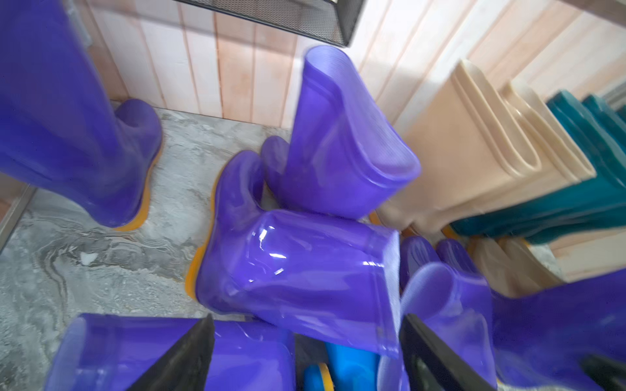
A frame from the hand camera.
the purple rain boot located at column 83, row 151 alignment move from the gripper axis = left by 23.5 centimeters, up by 2.7 centimeters
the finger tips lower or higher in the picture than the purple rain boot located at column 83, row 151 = lower
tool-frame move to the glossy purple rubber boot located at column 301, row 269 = left by 0.7 centimeters, down by 8.3 centimeters, forward by 11.9 centimeters
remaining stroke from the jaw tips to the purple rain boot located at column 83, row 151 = 16.5 centimeters
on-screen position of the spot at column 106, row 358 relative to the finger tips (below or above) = below
